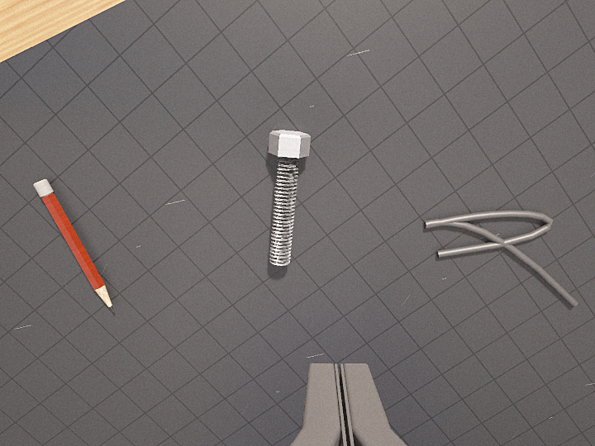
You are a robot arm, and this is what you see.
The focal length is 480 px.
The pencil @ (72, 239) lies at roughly 14 inches from the camera.
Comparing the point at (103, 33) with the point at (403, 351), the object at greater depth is the point at (403, 351).
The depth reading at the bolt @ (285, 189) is 13 inches.
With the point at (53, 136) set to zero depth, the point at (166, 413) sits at 3 inches.
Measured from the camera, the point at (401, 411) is 17 inches away.
